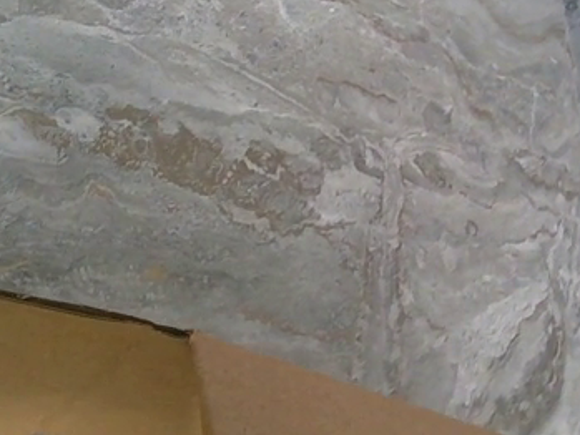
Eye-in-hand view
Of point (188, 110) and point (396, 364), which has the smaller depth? point (188, 110)
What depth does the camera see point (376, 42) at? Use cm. 40 centimeters
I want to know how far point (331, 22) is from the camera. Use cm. 37 centimeters
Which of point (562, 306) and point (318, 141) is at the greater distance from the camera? point (562, 306)
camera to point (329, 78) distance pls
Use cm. 36 centimeters
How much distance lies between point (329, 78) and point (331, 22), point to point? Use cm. 4 centimeters
